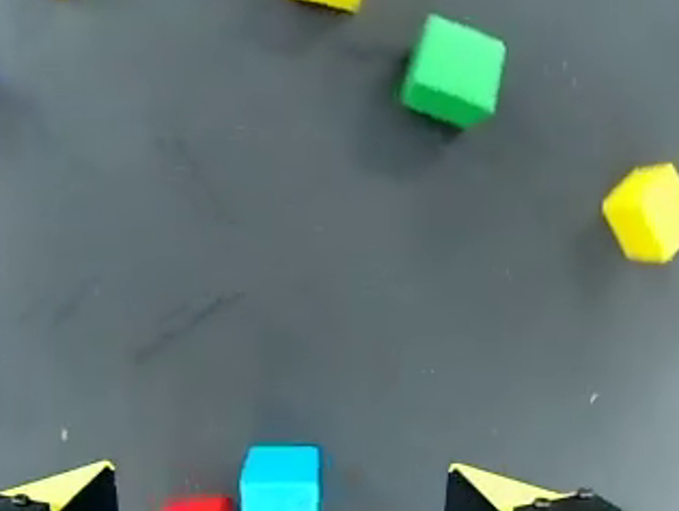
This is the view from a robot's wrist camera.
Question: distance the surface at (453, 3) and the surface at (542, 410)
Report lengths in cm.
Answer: 18.9

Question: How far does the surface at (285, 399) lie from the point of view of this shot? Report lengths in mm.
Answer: 181

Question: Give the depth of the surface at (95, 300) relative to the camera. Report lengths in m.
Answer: 0.175

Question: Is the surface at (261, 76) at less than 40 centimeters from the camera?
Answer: Yes.

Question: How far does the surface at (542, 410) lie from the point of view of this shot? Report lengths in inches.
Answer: 7.4

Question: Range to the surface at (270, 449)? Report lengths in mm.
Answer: 177

